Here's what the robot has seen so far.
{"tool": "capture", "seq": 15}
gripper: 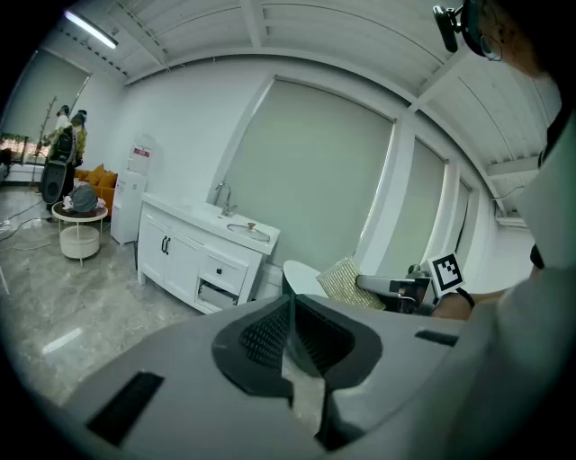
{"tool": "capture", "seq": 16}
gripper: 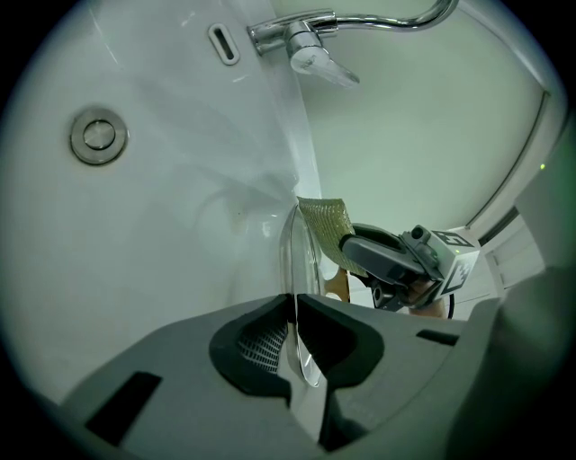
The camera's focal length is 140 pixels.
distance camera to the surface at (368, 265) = 5.3 inches
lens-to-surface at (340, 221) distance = 5.8 inches
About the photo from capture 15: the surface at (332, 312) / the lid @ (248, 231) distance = 37.4 inches
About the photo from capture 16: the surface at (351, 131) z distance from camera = 14.5 inches
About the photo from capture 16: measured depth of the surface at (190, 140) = 5.5 inches
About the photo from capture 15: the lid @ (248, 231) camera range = 38.0 inches
